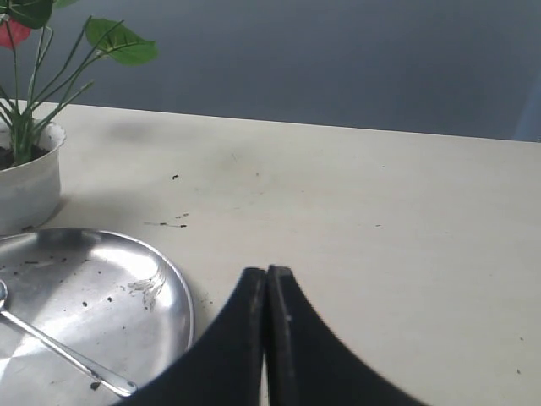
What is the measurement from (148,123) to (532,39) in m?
0.76

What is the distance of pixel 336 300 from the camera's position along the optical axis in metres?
0.36

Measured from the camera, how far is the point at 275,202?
489mm

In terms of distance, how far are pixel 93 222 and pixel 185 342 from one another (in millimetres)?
196

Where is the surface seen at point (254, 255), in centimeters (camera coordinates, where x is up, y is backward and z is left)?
(-6.8, -41.1, 1.5)

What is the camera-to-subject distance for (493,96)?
2.974ft

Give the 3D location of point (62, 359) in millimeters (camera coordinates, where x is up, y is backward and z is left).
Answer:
(-127, -308, 151)

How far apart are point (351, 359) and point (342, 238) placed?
37.2 centimetres

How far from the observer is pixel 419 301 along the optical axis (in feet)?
1.21

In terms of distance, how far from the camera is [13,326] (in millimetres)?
329

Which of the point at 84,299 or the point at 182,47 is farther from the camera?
the point at 182,47

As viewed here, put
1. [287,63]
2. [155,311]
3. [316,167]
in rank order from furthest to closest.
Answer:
1. [287,63]
2. [316,167]
3. [155,311]

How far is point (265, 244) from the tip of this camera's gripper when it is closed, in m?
0.31

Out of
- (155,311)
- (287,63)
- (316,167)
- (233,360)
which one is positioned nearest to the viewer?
(233,360)

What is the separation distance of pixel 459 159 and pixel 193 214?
0.39 m

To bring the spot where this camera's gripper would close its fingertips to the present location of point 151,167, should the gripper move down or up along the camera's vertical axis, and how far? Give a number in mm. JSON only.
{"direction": "up", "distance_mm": 56}

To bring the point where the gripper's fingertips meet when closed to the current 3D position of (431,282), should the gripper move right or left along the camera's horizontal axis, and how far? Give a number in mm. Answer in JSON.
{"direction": "right", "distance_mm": 151}

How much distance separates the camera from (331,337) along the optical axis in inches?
3.17

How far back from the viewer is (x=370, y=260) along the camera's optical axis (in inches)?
16.17

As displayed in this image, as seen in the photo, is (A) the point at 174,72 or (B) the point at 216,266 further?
(A) the point at 174,72

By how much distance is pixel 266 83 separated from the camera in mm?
953

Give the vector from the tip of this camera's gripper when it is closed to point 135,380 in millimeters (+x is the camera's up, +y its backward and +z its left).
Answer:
(-104, -174, 93)

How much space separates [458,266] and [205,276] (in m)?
0.24

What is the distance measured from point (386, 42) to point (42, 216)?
73.2cm

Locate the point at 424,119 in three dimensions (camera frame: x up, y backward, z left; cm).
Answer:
(15.0, -95.2, -35.3)

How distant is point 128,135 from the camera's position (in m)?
0.62

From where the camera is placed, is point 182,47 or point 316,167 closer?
point 316,167
